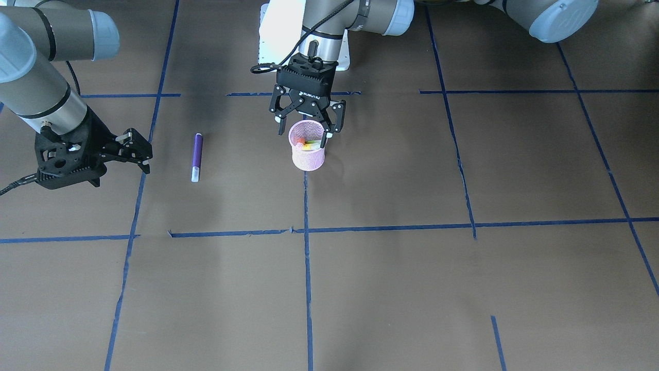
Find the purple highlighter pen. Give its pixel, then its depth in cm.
(197, 162), 88.2 cm
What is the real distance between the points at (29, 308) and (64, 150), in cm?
46.7
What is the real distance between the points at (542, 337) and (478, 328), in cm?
14.2
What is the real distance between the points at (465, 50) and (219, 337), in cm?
103.7
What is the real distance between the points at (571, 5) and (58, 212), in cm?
117.2
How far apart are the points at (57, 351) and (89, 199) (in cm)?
33.0
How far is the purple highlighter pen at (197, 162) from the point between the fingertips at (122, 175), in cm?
22.6
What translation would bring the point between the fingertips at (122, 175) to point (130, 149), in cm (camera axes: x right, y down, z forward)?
3.7, -4.4, -4.1
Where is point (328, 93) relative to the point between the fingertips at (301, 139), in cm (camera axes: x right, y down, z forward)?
5.7, -7.7, -7.3
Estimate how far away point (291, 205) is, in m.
0.858
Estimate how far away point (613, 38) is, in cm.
114.2
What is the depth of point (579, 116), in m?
1.010
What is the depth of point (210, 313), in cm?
75.3
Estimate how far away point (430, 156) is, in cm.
93.1
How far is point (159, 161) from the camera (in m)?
0.889
